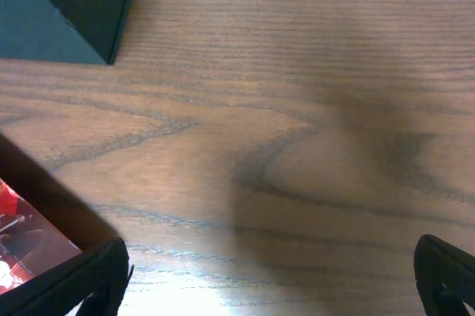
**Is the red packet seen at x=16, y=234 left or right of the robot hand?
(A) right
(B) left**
(B)

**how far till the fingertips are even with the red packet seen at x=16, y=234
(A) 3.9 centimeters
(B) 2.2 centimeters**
(A)

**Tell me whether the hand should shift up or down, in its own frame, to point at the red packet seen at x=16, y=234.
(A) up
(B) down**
(B)

